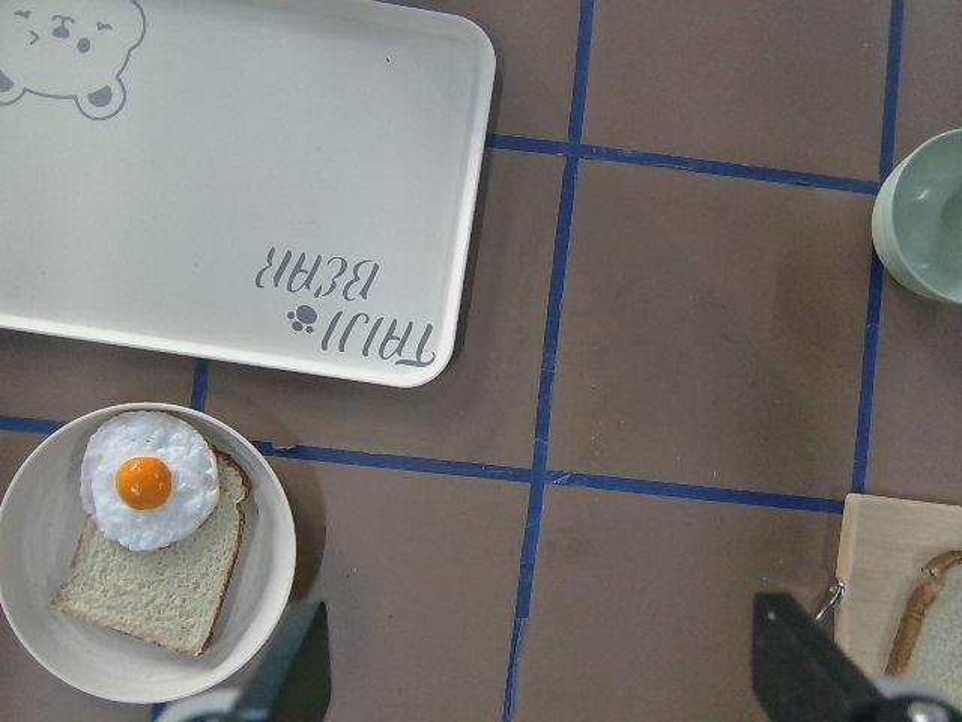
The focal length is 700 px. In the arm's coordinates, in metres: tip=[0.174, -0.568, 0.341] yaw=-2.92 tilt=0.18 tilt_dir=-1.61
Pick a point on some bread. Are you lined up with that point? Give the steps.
Bread: at (161, 597)
Spot straight below the gripper: (481, 481)
Error right in the image ~ -0.217 m
Error up in the image ~ -0.071 m
Image right, in the arm's axes = (cos(yaw), sin(yaw)) = (cos(-2.92), sin(-2.92)) = (-0.976, -0.220)
Image up, in the arm's axes = (-sin(yaw), cos(yaw)) = (0.220, -0.976)
Move = error right * image right + error up * image up = -0.217 * (-0.976, -0.220) + (-0.071) * (0.220, -0.976) = (0.196, 0.117) m
New position = tip + move = (0.174, -0.568) + (0.196, 0.117) = (0.370, -0.451) m
Distance to move = sqrt(0.196**2 + 0.117**2) = 0.228 m
Lined up (within 0.02 m)? 0.228 >= 0.02, so no
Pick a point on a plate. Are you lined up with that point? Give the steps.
Plate: at (105, 662)
Spot straight below the gripper: (481, 481)
Error right in the image ~ -0.258 m
Error up in the image ~ -0.115 m
Image right, in the arm's axes = (cos(yaw), sin(yaw)) = (cos(-2.92), sin(-2.92)) = (-0.976, -0.220)
Image up, in the arm's axes = (-sin(yaw), cos(yaw)) = (0.220, -0.976)
Move = error right * image right + error up * image up = -0.258 * (-0.976, -0.220) + (-0.115) * (0.220, -0.976) = (0.227, 0.169) m
New position = tip + move = (0.174, -0.568) + (0.227, 0.169) = (0.401, -0.399) m
Distance to move = sqrt(0.227**2 + 0.169**2) = 0.283 m
Lined up (within 0.02 m)? 0.283 >= 0.02, so no
